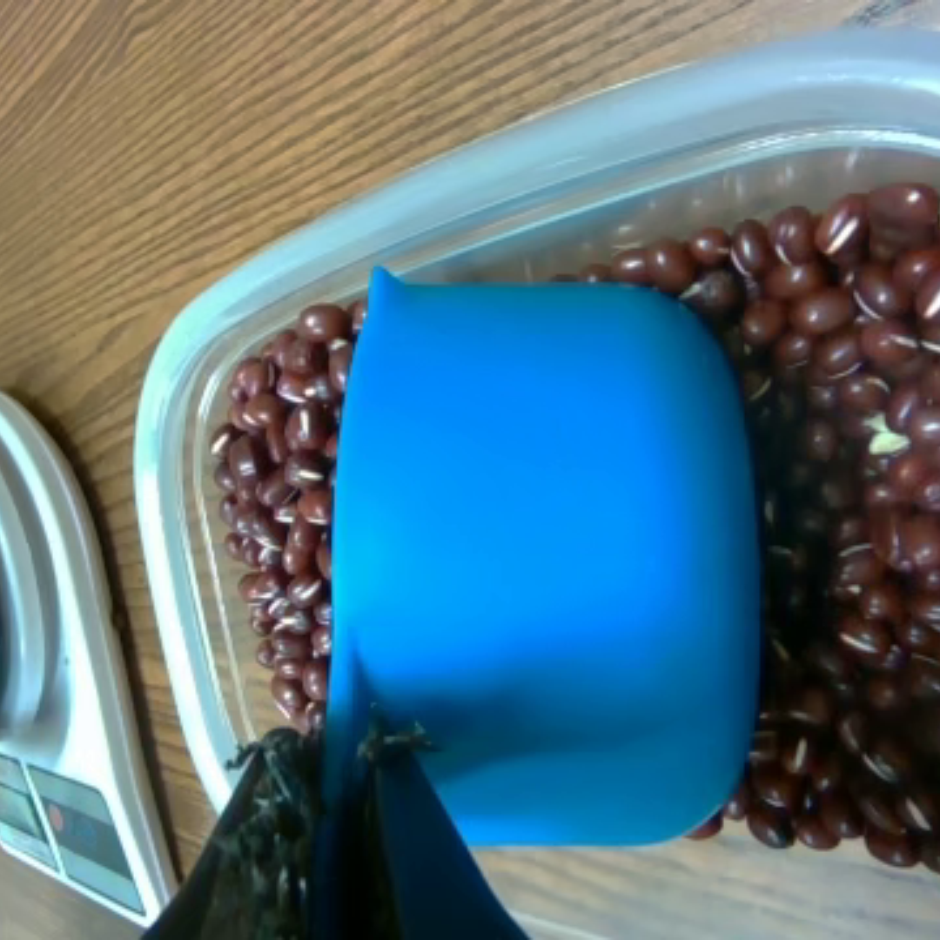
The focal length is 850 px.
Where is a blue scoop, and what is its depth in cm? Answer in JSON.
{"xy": [552, 578], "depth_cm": 9.1}
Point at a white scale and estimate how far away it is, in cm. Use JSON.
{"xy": [58, 771], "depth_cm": 34.3}
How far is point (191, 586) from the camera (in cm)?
16.6
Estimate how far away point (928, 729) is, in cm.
10.9
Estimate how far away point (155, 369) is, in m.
0.153
